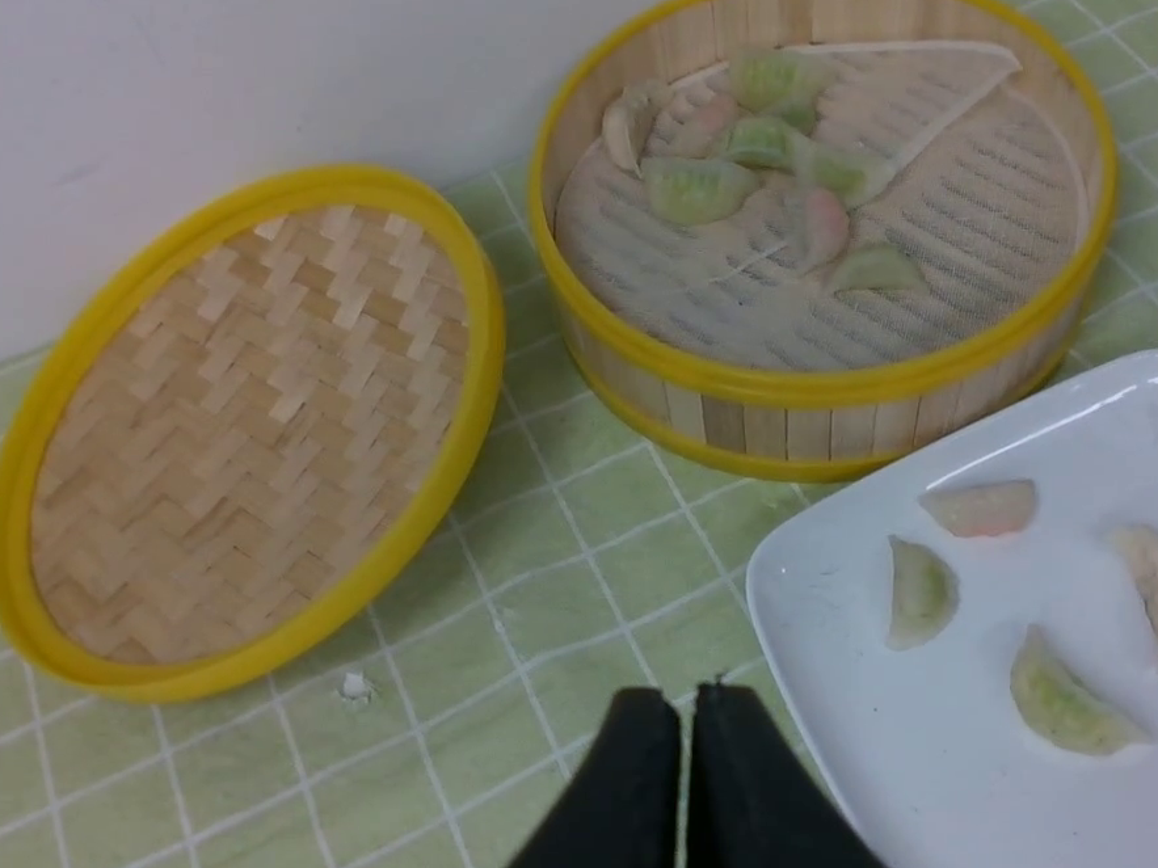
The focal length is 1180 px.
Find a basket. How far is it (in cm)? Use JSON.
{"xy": [248, 430], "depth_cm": 55.1}
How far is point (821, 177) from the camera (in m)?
0.554
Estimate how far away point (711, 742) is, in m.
0.102
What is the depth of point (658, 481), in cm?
53.3
